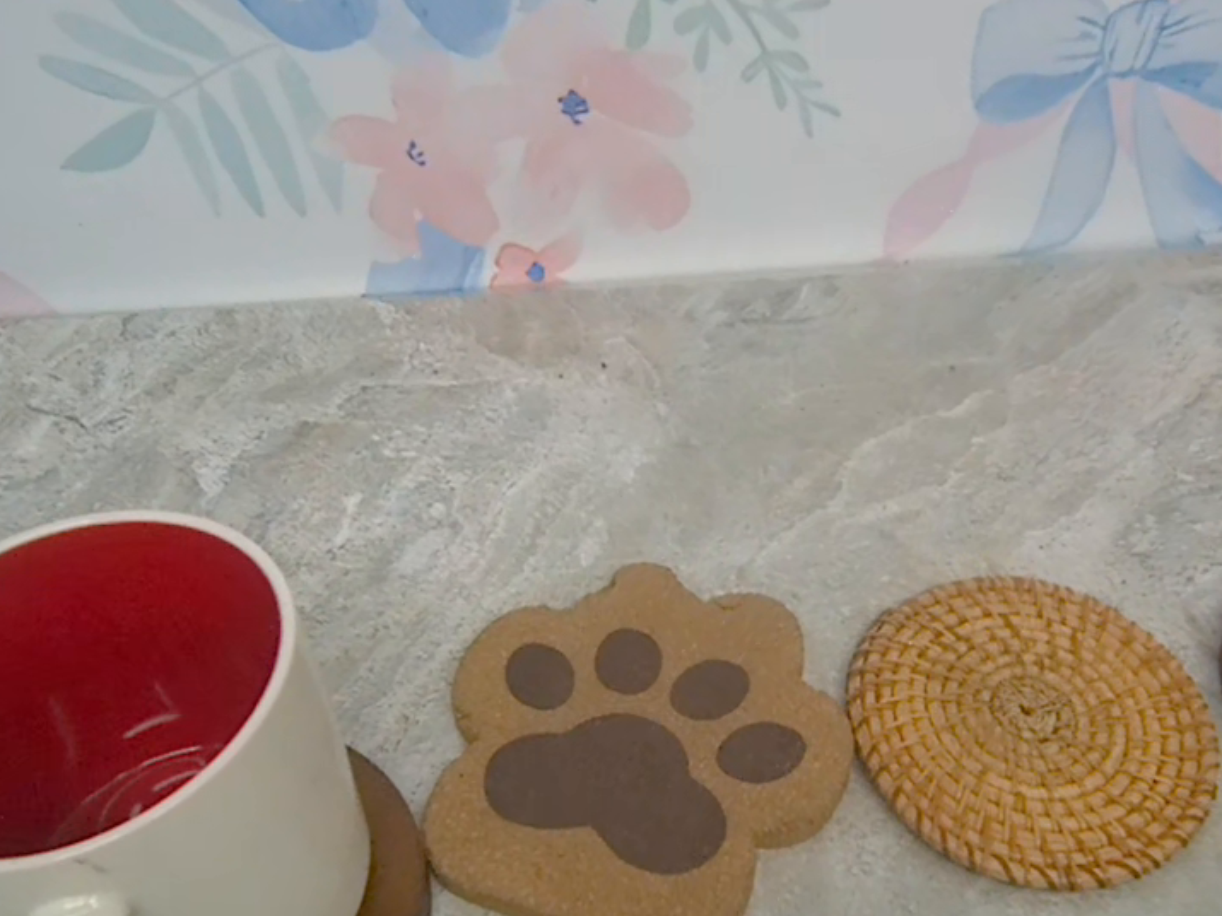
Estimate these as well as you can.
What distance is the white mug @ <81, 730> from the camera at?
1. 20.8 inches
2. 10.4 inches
2. 10.4 inches
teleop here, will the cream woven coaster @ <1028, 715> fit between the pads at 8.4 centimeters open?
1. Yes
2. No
2. No
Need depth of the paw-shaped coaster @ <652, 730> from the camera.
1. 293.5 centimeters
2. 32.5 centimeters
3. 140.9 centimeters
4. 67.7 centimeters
2. 32.5 centimeters
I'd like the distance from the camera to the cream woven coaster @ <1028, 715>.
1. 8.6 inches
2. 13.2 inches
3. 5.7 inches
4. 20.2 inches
2. 13.2 inches
